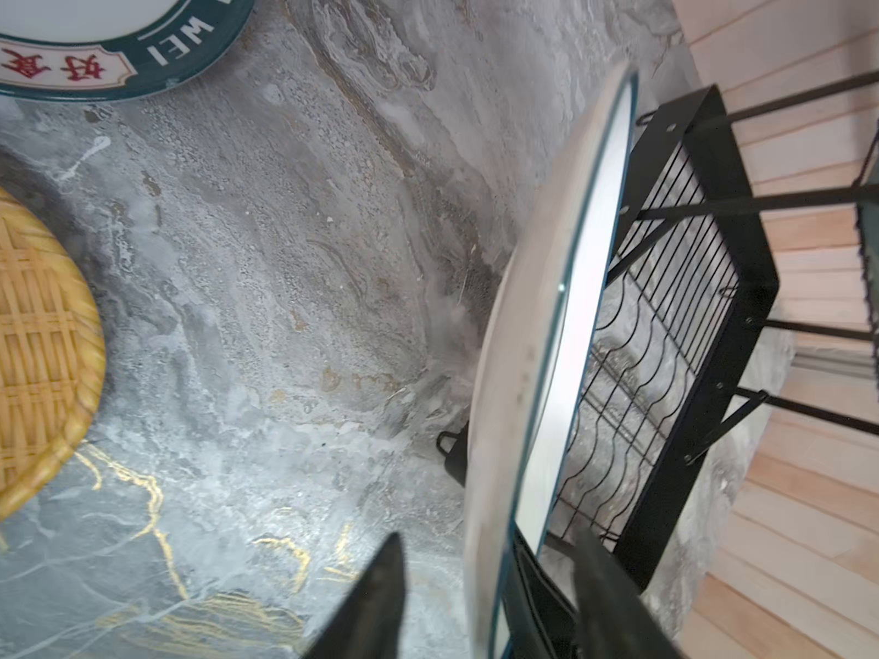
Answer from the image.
- what in-plane offset gets the end effector aligned with the yellow woven plate at (50, 317) in the wrist cam view
Answer in a sentence.
- I'd say 20.2 cm to the left and 2.0 cm up.
- Would the yellow woven plate at (50, 317) remain out ahead of the end effector after it moves 5 cm forward?
- Yes
